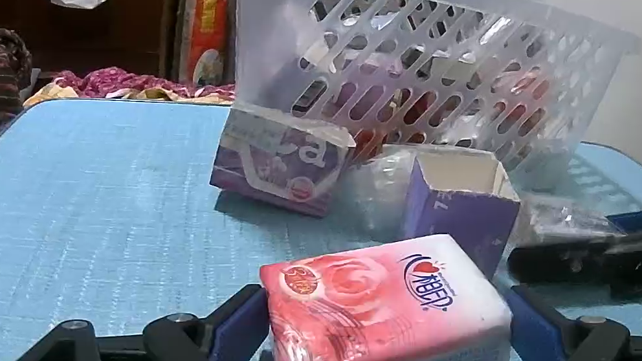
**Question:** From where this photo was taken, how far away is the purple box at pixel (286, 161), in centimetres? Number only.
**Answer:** 23.5

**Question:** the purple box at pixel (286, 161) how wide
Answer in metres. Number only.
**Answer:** 0.045

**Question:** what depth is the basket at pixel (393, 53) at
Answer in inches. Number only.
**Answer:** 9.9

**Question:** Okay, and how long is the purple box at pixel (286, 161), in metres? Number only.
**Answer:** 0.063

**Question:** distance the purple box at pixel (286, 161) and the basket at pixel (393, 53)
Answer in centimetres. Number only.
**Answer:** 8.1

